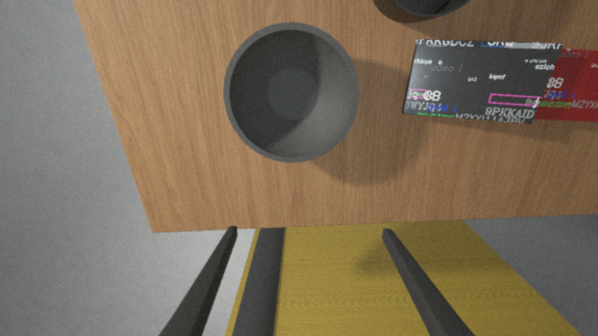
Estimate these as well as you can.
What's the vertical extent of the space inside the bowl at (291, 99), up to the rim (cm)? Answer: 4 cm.
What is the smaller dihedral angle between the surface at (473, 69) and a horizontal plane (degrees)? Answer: 12 degrees.
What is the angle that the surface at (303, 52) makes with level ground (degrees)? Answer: 47 degrees.
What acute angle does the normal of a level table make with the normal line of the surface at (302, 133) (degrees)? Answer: 46 degrees.
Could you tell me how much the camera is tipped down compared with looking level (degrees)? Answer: 68 degrees.
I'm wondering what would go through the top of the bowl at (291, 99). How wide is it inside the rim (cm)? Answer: 10 cm.
